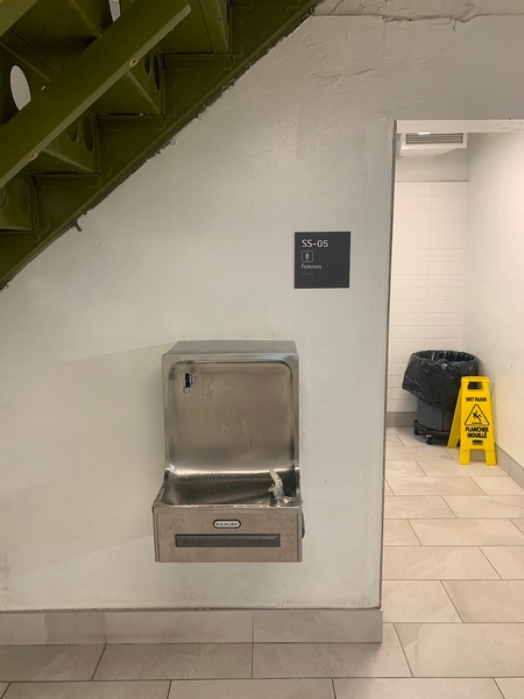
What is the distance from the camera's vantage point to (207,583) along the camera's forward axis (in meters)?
2.26

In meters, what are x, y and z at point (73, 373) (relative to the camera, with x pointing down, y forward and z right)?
(0.10, 2.12, -0.77)

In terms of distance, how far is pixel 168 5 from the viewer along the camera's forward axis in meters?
1.27

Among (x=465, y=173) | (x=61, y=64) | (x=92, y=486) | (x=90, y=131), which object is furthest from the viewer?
(x=465, y=173)

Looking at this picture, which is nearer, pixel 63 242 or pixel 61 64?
pixel 61 64

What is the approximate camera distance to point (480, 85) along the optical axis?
6.33ft

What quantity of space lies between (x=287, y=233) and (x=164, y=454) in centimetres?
103

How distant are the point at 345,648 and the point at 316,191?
191 centimetres

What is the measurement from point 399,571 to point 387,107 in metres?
2.24

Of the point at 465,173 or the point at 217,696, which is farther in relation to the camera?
the point at 465,173

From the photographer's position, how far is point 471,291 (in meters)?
4.63

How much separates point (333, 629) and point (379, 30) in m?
2.43

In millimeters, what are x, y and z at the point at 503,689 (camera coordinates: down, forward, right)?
(1306, 1984, 930)

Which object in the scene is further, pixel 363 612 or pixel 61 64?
pixel 363 612

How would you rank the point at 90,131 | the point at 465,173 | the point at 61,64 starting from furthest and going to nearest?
the point at 465,173 > the point at 90,131 > the point at 61,64

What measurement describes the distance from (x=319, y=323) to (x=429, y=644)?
4.81 feet

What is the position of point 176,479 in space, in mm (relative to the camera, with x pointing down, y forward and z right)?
(520, 2064, -343)

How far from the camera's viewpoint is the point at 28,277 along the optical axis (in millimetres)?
2041

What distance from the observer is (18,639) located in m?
2.27

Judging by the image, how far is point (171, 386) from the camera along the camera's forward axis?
6.58 ft

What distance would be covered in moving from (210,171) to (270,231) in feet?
1.06

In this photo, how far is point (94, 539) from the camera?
2.24 meters

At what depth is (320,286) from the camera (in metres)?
2.05
